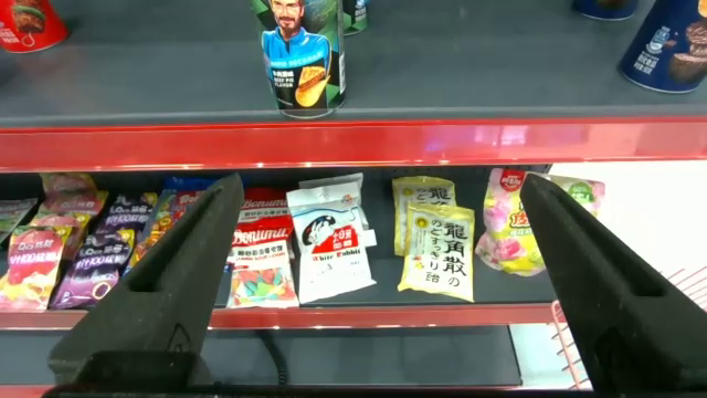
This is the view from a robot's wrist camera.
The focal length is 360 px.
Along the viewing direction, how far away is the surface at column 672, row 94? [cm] Roughly 33.1 cm from the viewpoint.
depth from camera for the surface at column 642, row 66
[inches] It's 13.0 in away.
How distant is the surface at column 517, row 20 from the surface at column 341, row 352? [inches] Approximately 33.6 in.
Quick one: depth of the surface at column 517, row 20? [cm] Depth: 42.4 cm.
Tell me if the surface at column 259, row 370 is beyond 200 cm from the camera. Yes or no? No.
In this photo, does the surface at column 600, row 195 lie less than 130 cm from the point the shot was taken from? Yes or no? Yes.
